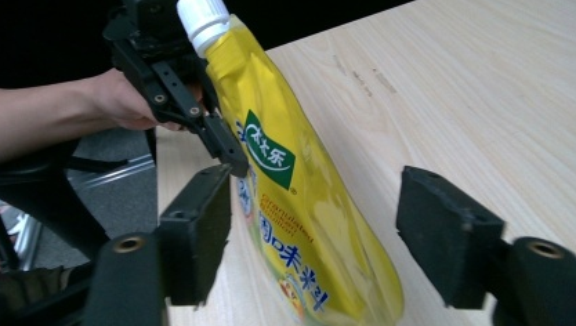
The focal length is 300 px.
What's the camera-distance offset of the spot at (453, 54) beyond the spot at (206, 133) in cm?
17.5 cm.
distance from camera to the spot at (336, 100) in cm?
35.7 cm.
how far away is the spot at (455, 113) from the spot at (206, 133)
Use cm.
25.9 cm.
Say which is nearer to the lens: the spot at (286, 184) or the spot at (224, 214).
The spot at (224, 214).
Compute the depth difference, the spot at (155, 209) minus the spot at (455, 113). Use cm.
77.8 cm.
